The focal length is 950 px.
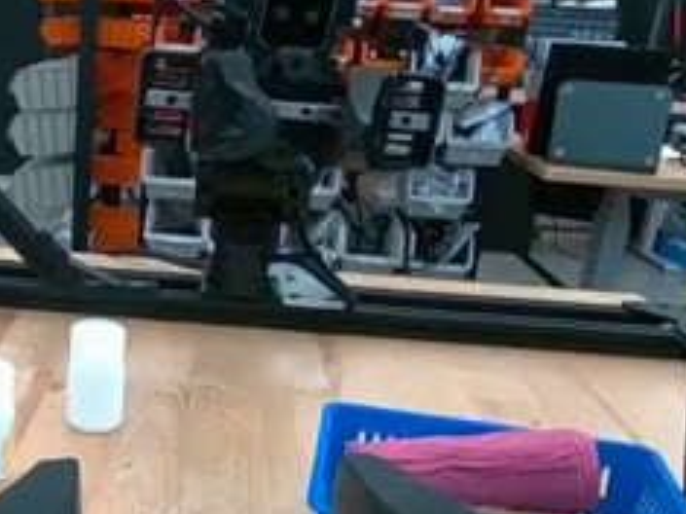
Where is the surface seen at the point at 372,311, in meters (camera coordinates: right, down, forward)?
(0.019, 0.044, 0.776)

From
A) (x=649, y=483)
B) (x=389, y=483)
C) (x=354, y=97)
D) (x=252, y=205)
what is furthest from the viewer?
(x=252, y=205)

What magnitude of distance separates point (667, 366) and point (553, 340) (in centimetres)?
8.2

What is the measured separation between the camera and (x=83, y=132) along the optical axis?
2.47 meters

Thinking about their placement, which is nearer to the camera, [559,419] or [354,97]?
[354,97]

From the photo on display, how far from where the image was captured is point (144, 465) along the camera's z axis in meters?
0.51

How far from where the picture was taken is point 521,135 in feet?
8.01

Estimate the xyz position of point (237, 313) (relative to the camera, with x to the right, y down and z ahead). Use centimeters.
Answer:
(-8.5, 4.5, 75.0)

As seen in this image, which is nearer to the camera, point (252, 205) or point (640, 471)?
point (640, 471)

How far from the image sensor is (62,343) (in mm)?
664

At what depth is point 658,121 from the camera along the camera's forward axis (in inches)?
92.58

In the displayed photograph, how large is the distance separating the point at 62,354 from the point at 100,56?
1963 mm

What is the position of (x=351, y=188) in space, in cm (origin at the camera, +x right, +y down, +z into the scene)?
(0.8, -17.1, 248.7)

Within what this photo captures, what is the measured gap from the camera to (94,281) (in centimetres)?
74.2

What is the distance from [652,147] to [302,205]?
1.77 m

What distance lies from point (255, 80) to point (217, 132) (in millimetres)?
46

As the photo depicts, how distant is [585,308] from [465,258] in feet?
5.61

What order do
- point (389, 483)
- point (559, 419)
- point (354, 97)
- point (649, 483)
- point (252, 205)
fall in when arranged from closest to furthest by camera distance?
point (389, 483), point (649, 483), point (354, 97), point (559, 419), point (252, 205)

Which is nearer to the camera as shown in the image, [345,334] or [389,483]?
[389,483]

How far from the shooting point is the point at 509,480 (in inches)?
17.10

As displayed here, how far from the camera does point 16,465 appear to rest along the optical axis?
0.48 metres

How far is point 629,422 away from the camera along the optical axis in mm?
670

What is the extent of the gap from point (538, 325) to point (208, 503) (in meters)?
0.39
